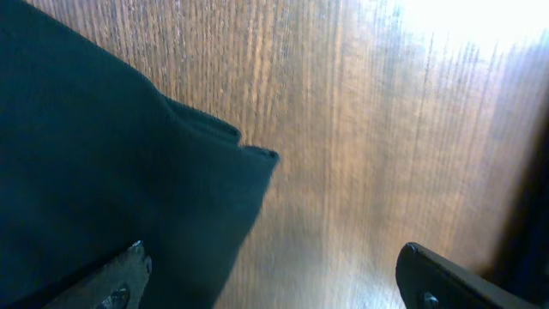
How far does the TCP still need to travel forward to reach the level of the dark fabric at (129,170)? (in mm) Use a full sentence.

The remaining forward travel before the fingers are even with the dark fabric at (129,170) is 51 mm.

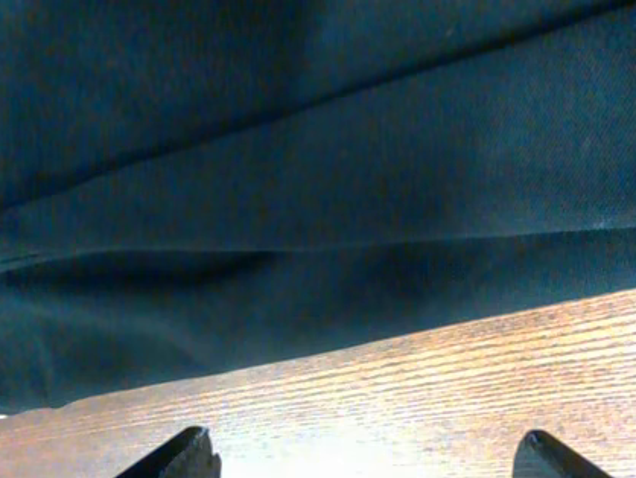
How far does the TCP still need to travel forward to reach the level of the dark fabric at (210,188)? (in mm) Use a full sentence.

The remaining forward travel before the fingers are even with the dark fabric at (210,188) is 122 mm.

